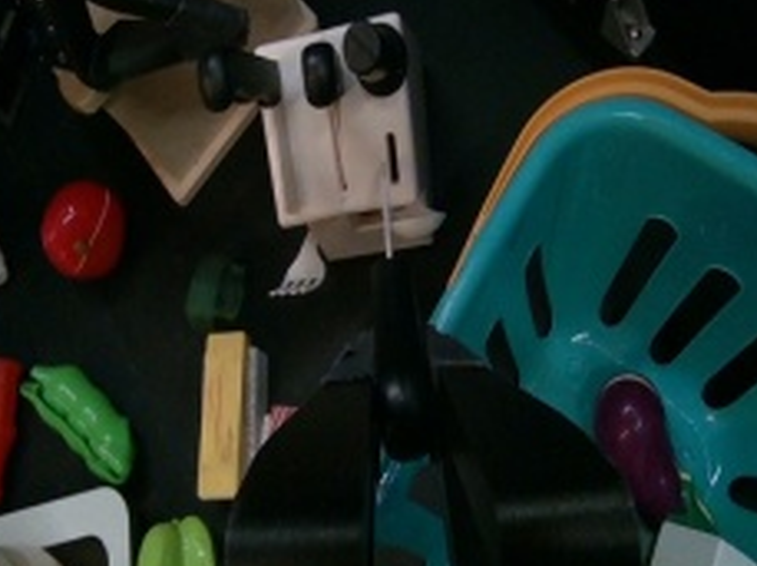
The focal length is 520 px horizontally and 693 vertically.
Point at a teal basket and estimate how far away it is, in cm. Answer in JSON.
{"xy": [646, 302], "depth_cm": 27.6}
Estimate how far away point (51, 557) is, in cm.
30.3
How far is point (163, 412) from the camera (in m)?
0.344
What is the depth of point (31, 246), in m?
0.399
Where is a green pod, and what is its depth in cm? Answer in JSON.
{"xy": [67, 418], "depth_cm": 33.7}
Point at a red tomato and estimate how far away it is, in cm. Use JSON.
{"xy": [84, 230], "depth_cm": 34.7}
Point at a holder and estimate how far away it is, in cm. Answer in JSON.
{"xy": [342, 153], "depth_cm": 23.9}
